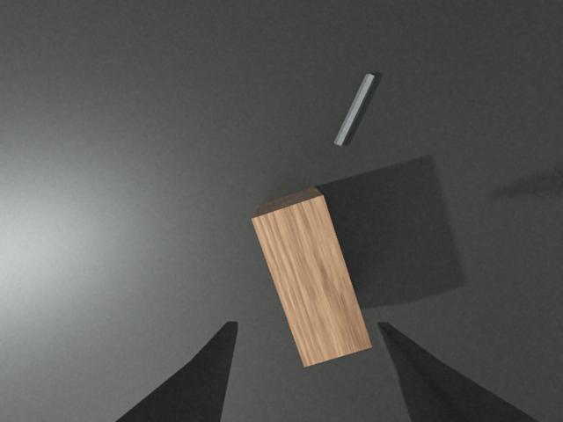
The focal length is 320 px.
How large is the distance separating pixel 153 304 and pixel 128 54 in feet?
0.655

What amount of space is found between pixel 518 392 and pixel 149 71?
402 mm

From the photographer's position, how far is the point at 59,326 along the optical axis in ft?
0.903

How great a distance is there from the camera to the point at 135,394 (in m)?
0.283

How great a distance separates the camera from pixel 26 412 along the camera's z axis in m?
0.289

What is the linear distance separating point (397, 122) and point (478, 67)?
7.0 centimetres

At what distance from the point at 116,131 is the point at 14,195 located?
0.101 m

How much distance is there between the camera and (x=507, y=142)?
0.245m

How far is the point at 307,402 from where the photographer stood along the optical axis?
0.921 feet

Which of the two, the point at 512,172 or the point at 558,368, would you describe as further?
the point at 558,368

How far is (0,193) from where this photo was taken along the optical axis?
25.9cm

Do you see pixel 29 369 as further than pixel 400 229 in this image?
Yes

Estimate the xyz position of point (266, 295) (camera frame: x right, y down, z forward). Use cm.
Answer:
(-1.2, 7.1, 26.7)

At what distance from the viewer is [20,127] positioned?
25.1cm

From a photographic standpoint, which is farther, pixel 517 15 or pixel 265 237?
pixel 517 15

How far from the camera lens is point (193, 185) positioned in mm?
255

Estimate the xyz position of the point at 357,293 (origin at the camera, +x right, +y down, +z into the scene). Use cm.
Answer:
(6.3, 6.8, 26.5)
